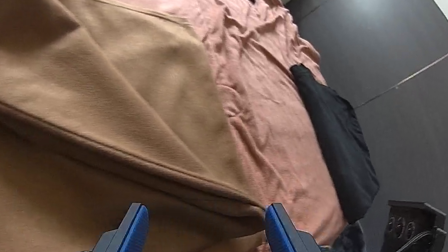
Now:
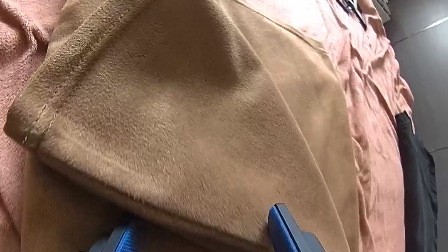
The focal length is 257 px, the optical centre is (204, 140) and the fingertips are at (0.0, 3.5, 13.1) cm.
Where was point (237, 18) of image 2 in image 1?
[99, 13]
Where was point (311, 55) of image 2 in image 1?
[170, 28]
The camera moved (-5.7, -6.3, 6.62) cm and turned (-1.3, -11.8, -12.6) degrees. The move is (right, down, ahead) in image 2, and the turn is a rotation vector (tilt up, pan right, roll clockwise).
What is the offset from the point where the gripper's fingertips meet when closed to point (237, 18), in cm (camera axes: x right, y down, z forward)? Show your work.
In image 1: (99, 13)
Lens distortion: too large to triangulate
Depth ≈ 18.6 cm
Right of the camera ≈ 2.6 cm
Down from the camera ≈ -9.7 cm
Offset = (right, down, depth) − fingertips = (2.6, -9.7, 18.6) − (0.0, 3.5, 13.1) = (2.6, -13.2, 5.5) cm
Between the fingers? no
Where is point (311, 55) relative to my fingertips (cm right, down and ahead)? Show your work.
In image 1: (170, 28)
Lens distortion: too large to triangulate
Depth ≈ 23.4 cm
Right of the camera ≈ 10.9 cm
Down from the camera ≈ -8.6 cm
Offset = (right, down, depth) − fingertips = (10.9, -8.6, 23.4) − (0.0, 3.5, 13.1) = (10.9, -12.1, 10.3) cm
Between the fingers? no
